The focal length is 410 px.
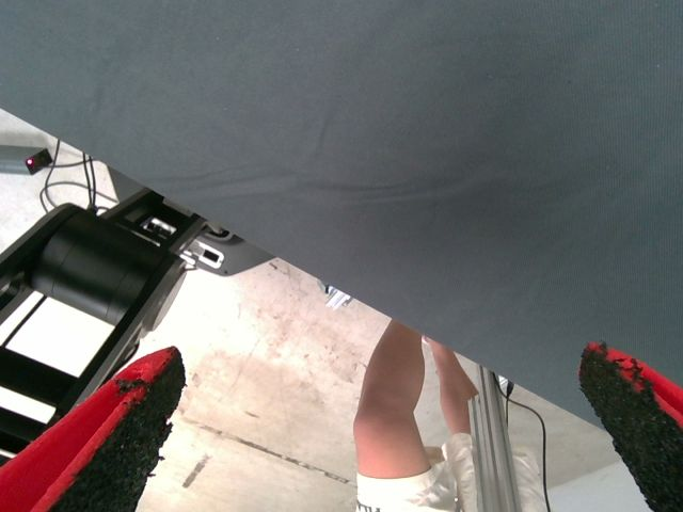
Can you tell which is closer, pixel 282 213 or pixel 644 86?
pixel 644 86

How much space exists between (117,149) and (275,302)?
1.44 metres

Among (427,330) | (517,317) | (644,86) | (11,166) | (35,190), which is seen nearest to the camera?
(644,86)

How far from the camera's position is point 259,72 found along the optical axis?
0.21 metres

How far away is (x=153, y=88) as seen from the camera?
0.22 meters

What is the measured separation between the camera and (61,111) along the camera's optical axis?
23.9cm

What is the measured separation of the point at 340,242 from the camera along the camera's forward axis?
271 mm

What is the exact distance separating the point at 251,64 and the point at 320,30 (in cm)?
4.0

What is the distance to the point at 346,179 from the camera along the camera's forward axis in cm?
24.3

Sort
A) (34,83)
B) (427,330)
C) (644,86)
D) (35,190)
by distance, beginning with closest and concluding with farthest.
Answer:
1. (644,86)
2. (34,83)
3. (427,330)
4. (35,190)

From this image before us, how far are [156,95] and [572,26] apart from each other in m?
0.21

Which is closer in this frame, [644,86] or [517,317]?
[644,86]

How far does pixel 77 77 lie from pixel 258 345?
1708 mm

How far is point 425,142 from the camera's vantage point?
0.22 metres

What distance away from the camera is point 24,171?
131.9cm

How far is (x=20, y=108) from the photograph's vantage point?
0.791ft

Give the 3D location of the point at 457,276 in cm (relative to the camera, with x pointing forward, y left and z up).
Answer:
(27.5, -7.3, -1.8)

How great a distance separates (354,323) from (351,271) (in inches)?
55.87

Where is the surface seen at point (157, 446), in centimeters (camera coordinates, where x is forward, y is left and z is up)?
(8.6, 4.0, -4.1)

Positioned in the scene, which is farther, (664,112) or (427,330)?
(427,330)

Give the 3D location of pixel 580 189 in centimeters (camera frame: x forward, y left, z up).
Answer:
(22.7, -12.9, 3.4)

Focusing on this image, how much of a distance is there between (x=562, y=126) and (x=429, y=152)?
0.224 feet

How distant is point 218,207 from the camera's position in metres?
0.27
